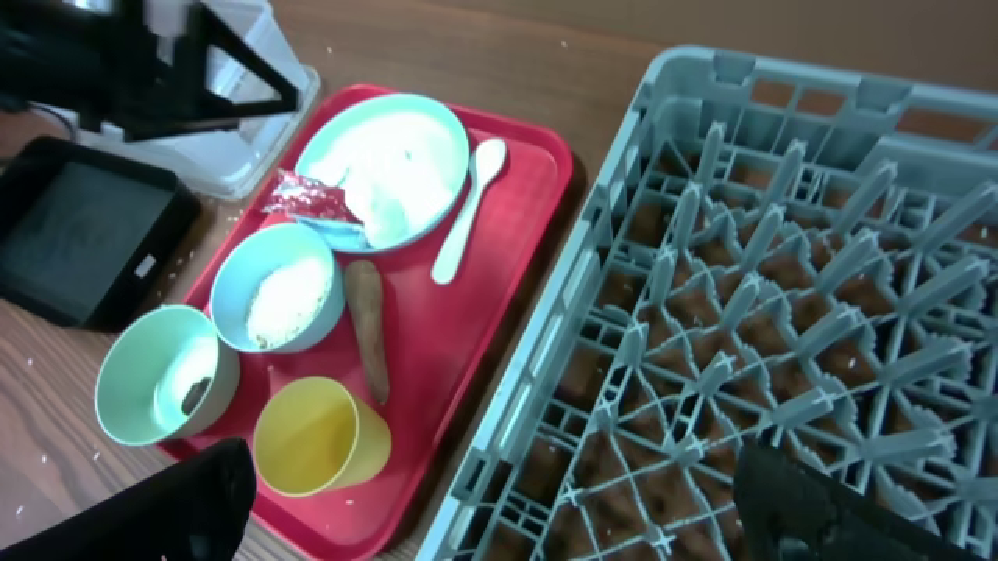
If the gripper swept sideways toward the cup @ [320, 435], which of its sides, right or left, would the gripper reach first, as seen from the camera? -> right
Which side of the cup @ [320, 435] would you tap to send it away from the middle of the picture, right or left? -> right
